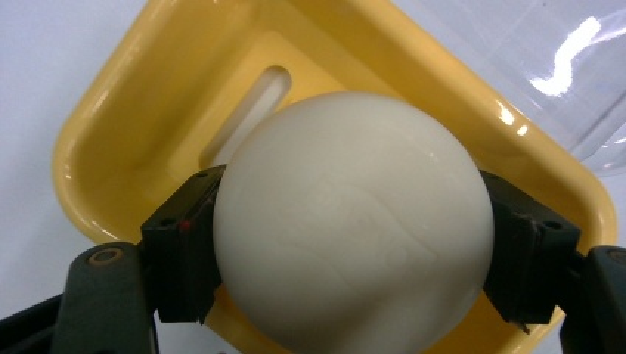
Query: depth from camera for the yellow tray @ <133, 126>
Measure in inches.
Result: 3.5 in
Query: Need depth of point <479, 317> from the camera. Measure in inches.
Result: 3.8 in
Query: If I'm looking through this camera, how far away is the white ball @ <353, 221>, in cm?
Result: 6.3 cm
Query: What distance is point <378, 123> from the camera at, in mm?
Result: 66 mm
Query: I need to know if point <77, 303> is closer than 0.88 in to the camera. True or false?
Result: False
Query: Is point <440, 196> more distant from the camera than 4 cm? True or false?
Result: True
